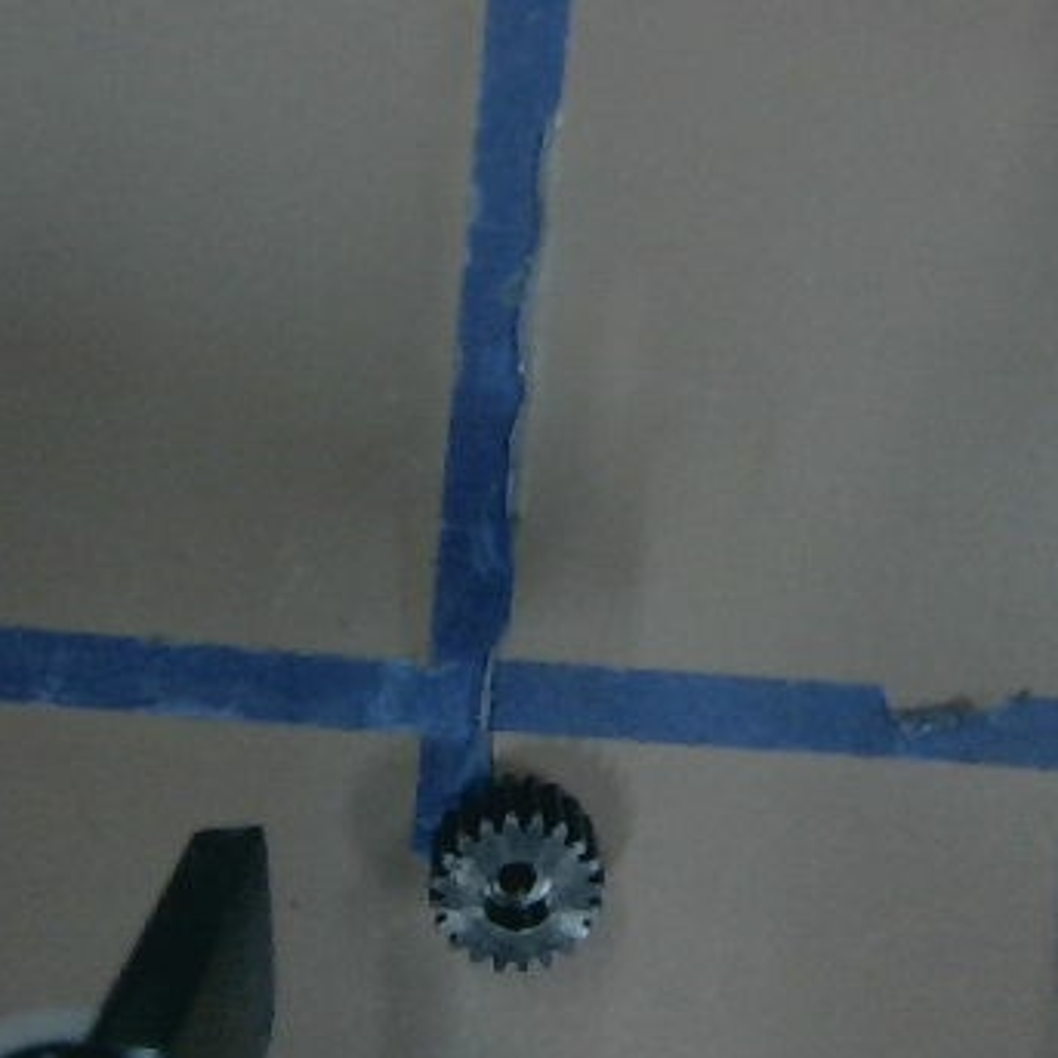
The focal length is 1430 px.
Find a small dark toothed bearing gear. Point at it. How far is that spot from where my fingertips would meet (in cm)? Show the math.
Where the fingertips would meet: at (659, 864), depth ≈ 16.0 cm
Small dark toothed bearing gear: at (516, 862), depth ≈ 18.1 cm
Forward = object depth - fingertip depth = 18.1 - 16.0 = 2.1 cm
Right of the fingertips ≈ -1.6 cm
Down from the fingertips ≈ 0.7 cm
Straight-line distance = sqrt(forward^2 + right^2 + down^2) = sqrt(2.1^2 + (-1.6)^2 + 0.7^2) = 2.7 cm
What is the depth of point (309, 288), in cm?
17.6
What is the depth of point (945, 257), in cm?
17.8
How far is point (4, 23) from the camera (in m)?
0.169
